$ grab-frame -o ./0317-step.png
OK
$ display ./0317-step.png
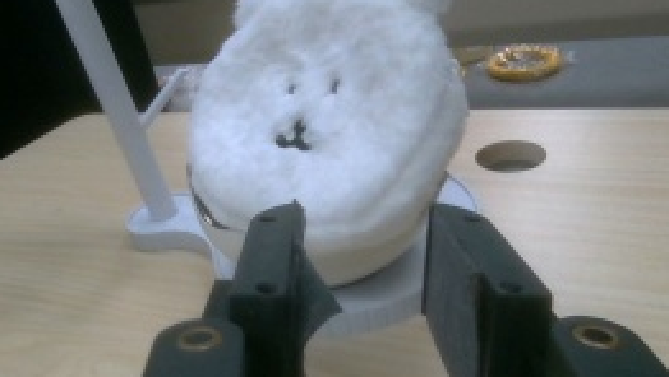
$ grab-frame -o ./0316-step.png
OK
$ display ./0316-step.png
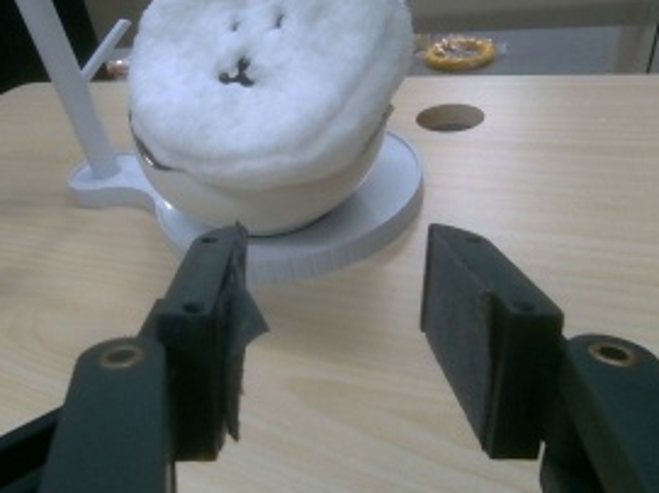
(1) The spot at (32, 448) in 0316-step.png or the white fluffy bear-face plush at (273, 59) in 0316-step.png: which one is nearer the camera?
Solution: The spot at (32, 448) in 0316-step.png, it seems.
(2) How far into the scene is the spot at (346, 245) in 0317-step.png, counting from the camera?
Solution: That's 219 mm.
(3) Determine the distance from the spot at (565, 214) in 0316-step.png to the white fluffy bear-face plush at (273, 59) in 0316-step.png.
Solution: Close to 178 mm.
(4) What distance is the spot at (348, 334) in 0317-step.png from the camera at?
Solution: Roughly 284 mm from the viewpoint.
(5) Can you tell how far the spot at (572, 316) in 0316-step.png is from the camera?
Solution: I'd estimate 235 mm.
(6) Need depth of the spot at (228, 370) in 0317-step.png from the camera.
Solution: I'd estimate 62 mm.
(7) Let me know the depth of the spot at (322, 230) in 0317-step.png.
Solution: It's about 218 mm away.
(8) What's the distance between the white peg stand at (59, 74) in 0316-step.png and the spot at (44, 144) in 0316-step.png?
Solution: Around 171 mm, point to point.
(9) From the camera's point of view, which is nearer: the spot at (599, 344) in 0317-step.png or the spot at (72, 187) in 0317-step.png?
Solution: Looks like the spot at (599, 344) in 0317-step.png.
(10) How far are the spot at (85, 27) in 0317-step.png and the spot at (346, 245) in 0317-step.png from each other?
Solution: Roughly 228 mm in a straight line.
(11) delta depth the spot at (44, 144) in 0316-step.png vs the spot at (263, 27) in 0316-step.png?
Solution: 244 mm more distance.
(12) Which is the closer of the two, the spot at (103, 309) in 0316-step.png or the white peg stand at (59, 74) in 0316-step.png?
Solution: The spot at (103, 309) in 0316-step.png is closest.
